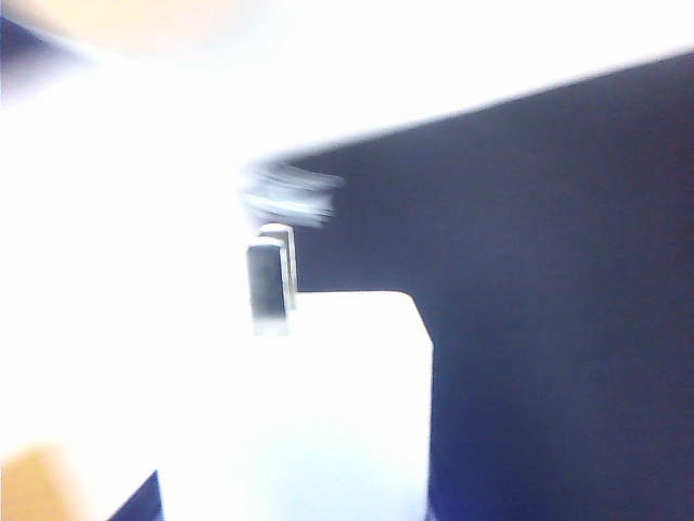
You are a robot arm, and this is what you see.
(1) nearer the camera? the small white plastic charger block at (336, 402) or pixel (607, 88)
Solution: The small white plastic charger block at (336, 402).
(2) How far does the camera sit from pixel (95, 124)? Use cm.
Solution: Roughly 25.1cm.
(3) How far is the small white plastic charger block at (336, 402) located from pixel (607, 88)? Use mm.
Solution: Roughly 182mm.
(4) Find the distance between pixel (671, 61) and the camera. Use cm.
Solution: Roughly 19.2cm.
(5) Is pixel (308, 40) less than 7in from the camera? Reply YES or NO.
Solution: NO.
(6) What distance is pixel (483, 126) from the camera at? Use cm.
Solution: Roughly 20.9cm.
